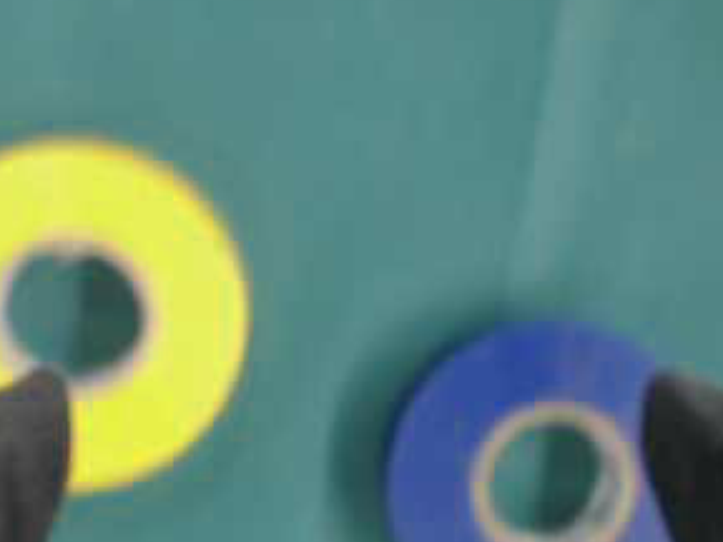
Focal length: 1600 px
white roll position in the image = not in the image
pixel of the yellow tape = (197, 297)
distance camera to the point at (523, 274) = 376 mm
